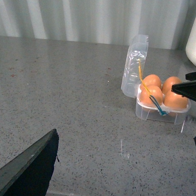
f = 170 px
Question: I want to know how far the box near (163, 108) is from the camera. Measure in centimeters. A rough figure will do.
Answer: 29 cm.

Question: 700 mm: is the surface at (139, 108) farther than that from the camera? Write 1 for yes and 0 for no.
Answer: 0

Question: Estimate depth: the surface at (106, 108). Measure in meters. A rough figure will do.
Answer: 0.35 m.

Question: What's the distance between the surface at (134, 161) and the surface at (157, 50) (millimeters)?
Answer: 599 mm.

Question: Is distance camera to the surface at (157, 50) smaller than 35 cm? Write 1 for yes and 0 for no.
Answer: 0

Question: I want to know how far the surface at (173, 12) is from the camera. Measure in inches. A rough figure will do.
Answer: 26 in.

